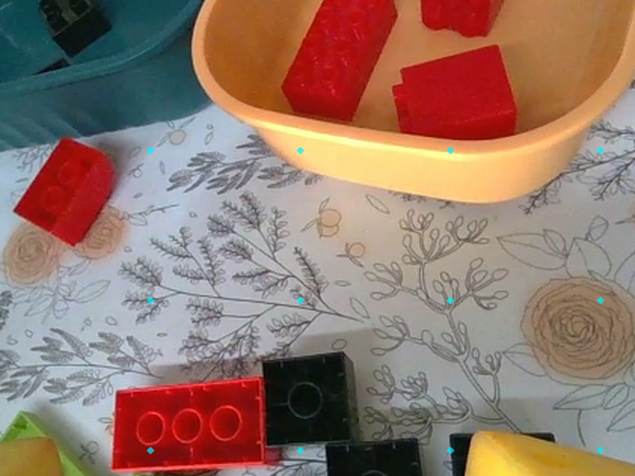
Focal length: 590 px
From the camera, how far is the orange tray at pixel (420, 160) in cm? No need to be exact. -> 20 cm
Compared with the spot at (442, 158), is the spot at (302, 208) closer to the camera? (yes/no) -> no
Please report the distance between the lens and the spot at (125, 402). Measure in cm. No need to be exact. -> 23 cm
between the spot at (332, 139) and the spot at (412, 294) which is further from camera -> the spot at (412, 294)
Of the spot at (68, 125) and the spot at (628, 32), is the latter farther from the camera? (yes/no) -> no
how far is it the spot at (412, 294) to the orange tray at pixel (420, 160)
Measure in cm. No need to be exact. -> 6 cm
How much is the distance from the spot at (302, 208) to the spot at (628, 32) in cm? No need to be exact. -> 14 cm
